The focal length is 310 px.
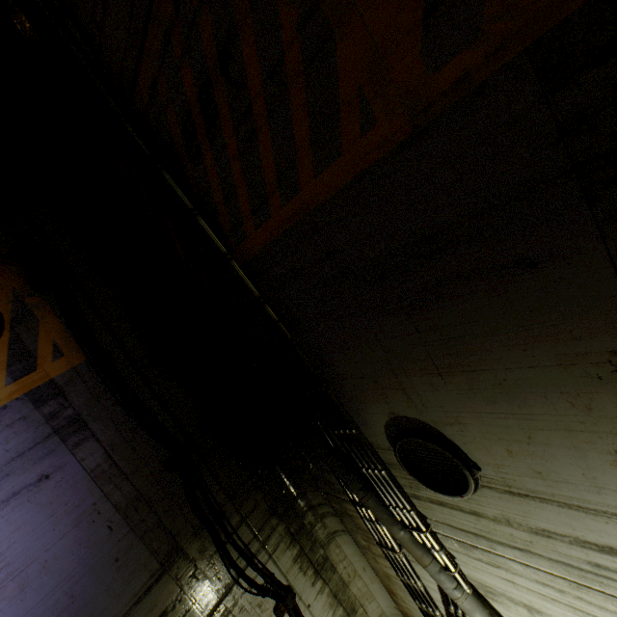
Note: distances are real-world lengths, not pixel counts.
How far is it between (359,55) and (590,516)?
3545mm

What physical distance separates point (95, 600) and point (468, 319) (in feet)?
17.1

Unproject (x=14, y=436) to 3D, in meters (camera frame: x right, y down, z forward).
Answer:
(-3.39, 1.48, 3.57)

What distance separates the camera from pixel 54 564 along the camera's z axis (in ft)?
11.6

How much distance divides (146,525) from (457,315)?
186 inches

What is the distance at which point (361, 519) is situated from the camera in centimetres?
492

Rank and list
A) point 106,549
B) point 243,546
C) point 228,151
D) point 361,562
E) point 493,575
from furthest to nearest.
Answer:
point 361,562 > point 243,546 > point 106,549 > point 493,575 > point 228,151

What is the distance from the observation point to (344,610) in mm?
5602

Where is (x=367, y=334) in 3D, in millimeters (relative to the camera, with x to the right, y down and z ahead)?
(543, 234, 2826)

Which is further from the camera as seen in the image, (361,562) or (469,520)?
(361,562)

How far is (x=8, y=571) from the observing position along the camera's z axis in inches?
130

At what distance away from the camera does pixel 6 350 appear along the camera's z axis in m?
3.68

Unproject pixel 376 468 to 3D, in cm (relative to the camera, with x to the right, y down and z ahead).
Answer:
(79, 185, 358)

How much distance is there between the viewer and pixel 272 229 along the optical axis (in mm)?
2949

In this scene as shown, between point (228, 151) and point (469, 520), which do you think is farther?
point (469, 520)

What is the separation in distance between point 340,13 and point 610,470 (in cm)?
329

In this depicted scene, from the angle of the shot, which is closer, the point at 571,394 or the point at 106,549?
the point at 571,394

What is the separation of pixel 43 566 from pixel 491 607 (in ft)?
17.3

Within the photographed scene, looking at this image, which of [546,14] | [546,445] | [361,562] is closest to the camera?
[546,14]

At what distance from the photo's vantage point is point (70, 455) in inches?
150

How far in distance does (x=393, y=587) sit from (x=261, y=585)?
242cm

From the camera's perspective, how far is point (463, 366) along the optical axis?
7.73ft

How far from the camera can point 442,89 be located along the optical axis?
1.62 meters
